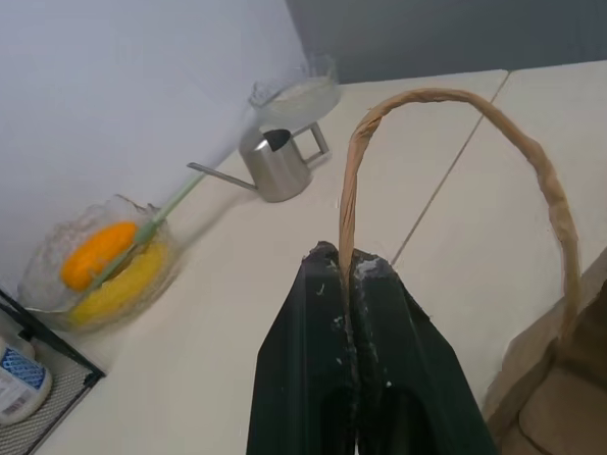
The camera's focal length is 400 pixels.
| camera proximity point (x=35, y=400) vs point (x=310, y=74) | point (x=35, y=400) |
| distance from camera to point (x=54, y=404) | 0.41m |
| point (x=45, y=425) depth | 0.39m |
| straight-line distance point (x=547, y=428) to point (x=310, y=74) | 0.73m |
| nearer the camera, point (x=157, y=295) or point (x=547, y=428) | point (x=547, y=428) |
| point (x=593, y=425) depth estimate | 0.22m |
| distance point (x=54, y=404) to point (x=157, y=295) | 0.15m |
